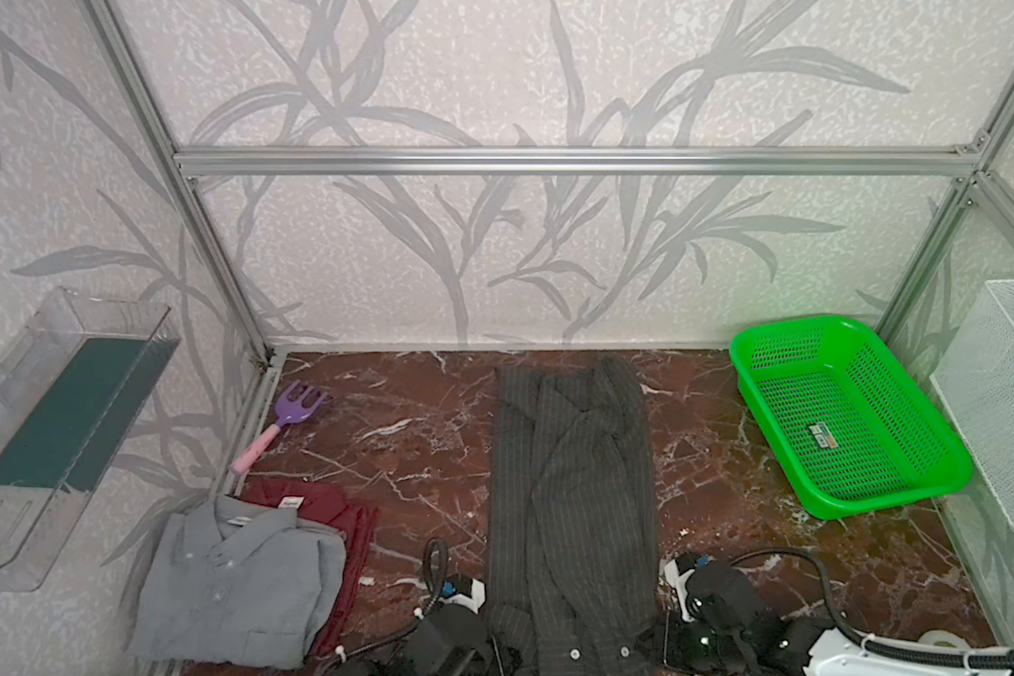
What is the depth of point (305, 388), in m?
1.178
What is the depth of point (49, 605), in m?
0.761
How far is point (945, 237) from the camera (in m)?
1.058
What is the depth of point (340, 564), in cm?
90.2
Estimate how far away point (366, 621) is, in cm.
90.7
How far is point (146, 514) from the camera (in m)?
0.939
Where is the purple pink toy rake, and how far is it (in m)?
(297, 408), 1.142 m
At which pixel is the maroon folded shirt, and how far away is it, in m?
(261, 490), 1.025 m
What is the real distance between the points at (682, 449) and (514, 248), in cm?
45.4
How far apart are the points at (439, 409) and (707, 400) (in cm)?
48.8
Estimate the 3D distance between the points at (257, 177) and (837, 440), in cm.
104.4
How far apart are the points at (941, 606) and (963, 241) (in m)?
0.578
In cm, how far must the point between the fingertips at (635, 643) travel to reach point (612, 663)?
4.0
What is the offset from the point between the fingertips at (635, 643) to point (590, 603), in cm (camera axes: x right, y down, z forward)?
-5.7, -4.1, 4.5
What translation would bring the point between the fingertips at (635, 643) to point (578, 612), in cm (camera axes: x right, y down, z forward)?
-7.4, -3.5, 2.3
